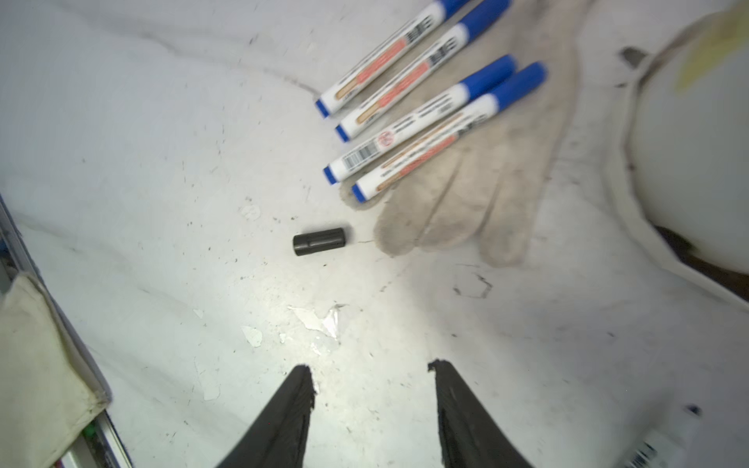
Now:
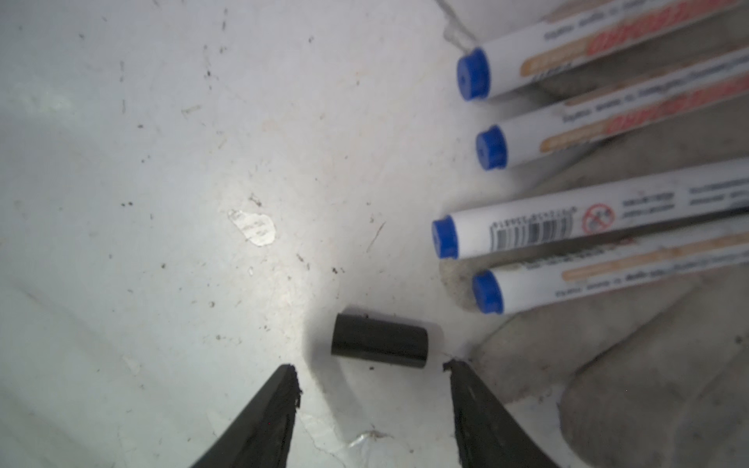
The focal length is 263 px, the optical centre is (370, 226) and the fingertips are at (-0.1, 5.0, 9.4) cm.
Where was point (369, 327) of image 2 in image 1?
[310, 236]
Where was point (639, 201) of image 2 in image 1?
[399, 124]
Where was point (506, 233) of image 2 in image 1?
[350, 159]
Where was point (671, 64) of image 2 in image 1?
[395, 74]
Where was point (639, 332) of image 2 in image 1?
[448, 187]
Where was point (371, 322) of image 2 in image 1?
[311, 234]
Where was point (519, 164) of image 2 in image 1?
[354, 133]
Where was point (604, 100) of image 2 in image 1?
[373, 95]
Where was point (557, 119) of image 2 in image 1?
[358, 109]
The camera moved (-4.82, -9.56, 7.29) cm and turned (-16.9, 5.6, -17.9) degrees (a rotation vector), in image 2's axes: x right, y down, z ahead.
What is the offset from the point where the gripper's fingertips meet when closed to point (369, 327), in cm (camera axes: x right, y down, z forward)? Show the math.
Match in image 1: (310, 236)
Lens distortion: small
Without the rotation = (310, 236) rotated by (16.9, -5.6, 17.9) degrees = (292, 132)
Shift in y = 132 - 327 = -195 px
Pixels from centre = 132 - 226 = -94 px
Depth = (focal length * move down - pixels from centre * move ahead) / shift = (263 * (-9.56) - (-94) * 7.29) / (-195) = (-2514.28 - (-685.26)) / (-195) = -1829.02 / (-195) = 9.4 cm
Right of the camera ≈ 0.0 cm
Down from the camera ≈ 3.3 cm
Offset = (right, down, depth) - fingertips = (0.0, 3.3, 9.4) - (-0.1, 5.0, 9.4) = (0.1, -1.7, 0.0) cm
Between the fingers? maybe
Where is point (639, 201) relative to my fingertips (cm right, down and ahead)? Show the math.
Match in image 1: (399, 124)
Lens distortion: small
Without the rotation = (399, 124) rotated by (16.9, -5.6, 17.9) degrees = (424, 37)
Shift in x = 424 - 639 = -215 px
Pixels from centre = 424 - 370 = 54 px
Depth = (focal length * move right - pixels from centre * move ahead) / shift = (263 * (-4.82) - 54 * 7.29) / (-215) = (-1267.66 - 393.66) / (-215) = -1661.32 / (-215) = 7.7 cm
Right of the camera = (x - centre x) * depth / focal length = (639 - 370) * 7.7 / 263 = 7.9 cm
Down from the camera = (y - centre y) * depth / focal length = (201 - 226) * 7.7 / 263 = -0.7 cm
Offset = (right, down, depth) - fingertips = (7.9, -0.7, 7.7) - (-0.1, 5.0, 9.4) = (8.0, -5.7, -1.7) cm
Between the fingers? no
